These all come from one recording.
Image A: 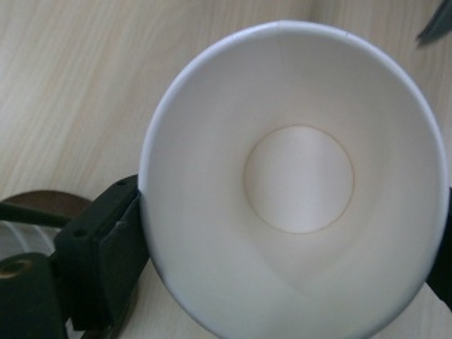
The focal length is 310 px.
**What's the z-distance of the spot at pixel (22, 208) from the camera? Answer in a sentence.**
The spot at pixel (22, 208) has a depth from the camera of 4.8 inches.

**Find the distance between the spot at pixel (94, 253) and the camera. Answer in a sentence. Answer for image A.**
The depth of the spot at pixel (94, 253) is 2.5 inches.

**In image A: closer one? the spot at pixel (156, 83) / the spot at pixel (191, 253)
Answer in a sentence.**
In the depth comparison of the spot at pixel (156, 83) and the spot at pixel (191, 253), the closer one is the spot at pixel (191, 253).

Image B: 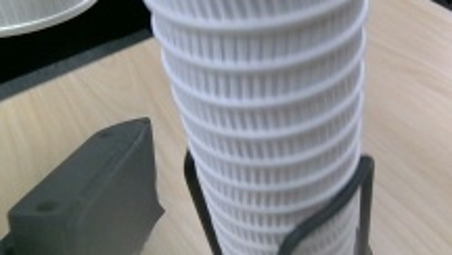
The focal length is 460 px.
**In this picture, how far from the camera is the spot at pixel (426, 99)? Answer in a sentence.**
From the lens, the spot at pixel (426, 99) is about 15.8 inches away.

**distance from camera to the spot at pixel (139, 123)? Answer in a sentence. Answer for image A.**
Measured from the camera, the spot at pixel (139, 123) is 8.1 inches away.

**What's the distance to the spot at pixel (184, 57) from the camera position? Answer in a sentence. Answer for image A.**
The z-distance from the camera to the spot at pixel (184, 57) is 8.6 inches.

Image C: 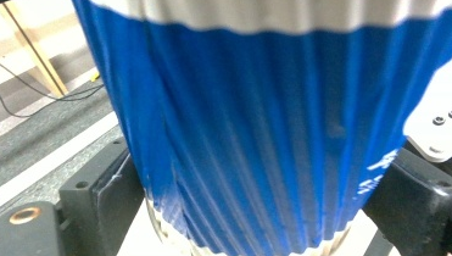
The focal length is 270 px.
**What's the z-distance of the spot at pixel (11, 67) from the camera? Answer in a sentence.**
From the viewpoint of this photo, the spot at pixel (11, 67) is 50.7 inches away.

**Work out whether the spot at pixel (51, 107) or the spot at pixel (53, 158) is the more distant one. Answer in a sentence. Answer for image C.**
As for the spot at pixel (51, 107) and the spot at pixel (53, 158), the farther away is the spot at pixel (51, 107).

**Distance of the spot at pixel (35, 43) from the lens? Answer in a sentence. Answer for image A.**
From where the picture was taken, the spot at pixel (35, 43) is about 9.2 inches away.

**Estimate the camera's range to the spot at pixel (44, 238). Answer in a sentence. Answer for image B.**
From where the picture was taken, the spot at pixel (44, 238) is about 2.7 inches away.

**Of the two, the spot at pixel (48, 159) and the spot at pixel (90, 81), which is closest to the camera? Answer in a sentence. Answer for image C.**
Between the spot at pixel (48, 159) and the spot at pixel (90, 81), the one that comes first in depth is the spot at pixel (48, 159).

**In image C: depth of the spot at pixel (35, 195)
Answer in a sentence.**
The distance from the camera to the spot at pixel (35, 195) is 45.2 inches.

